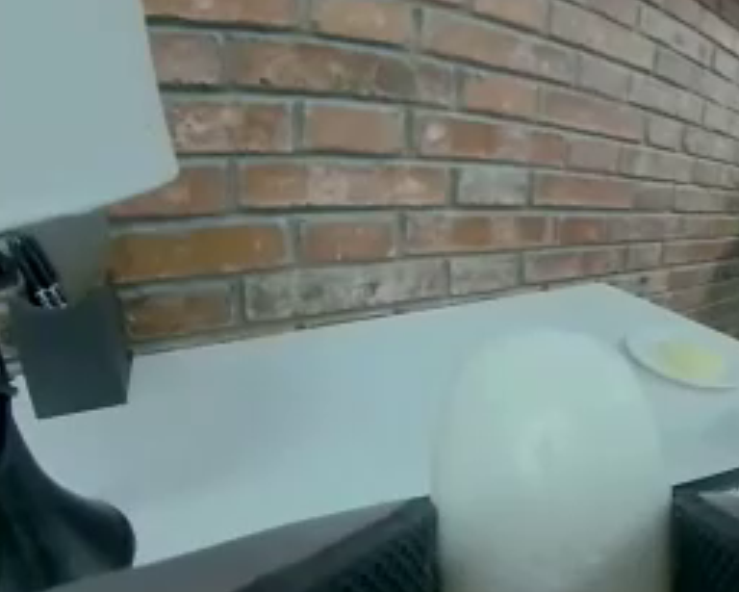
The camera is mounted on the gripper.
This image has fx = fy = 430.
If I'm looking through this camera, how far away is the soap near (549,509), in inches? 3.1 inches.
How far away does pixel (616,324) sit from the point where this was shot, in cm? 48.9 centimetres.
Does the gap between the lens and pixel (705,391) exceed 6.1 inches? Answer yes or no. Yes.
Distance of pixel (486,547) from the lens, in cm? 8.4 centimetres.
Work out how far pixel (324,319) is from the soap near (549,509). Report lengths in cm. 44.0 centimetres.
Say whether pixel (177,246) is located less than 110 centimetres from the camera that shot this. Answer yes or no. Yes.
